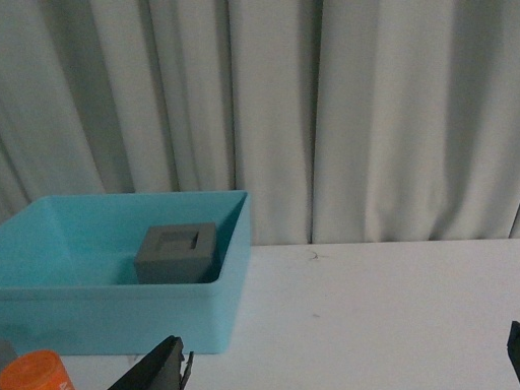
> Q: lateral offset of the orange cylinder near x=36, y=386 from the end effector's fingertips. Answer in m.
0.224 m to the left
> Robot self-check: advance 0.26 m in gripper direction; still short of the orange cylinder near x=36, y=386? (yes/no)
no
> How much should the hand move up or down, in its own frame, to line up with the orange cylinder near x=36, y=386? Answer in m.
0.194 m down
